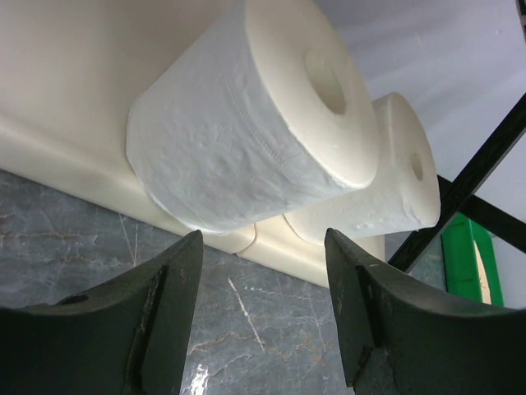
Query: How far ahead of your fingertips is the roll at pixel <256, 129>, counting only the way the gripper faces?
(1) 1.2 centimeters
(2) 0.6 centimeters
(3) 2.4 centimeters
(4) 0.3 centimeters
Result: 3
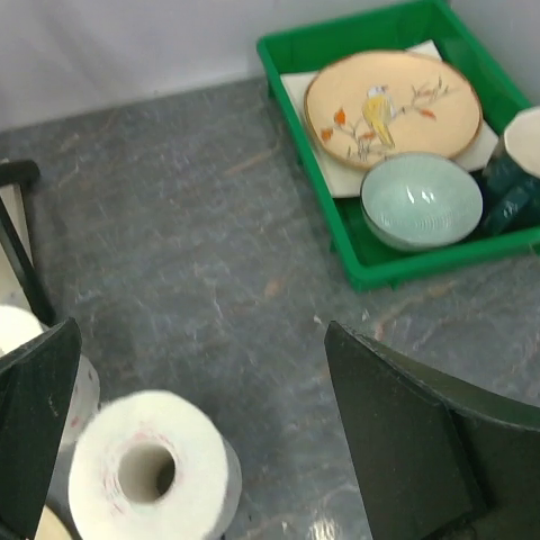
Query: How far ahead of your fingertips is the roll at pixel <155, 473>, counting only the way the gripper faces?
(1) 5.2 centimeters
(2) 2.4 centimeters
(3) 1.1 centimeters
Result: 3
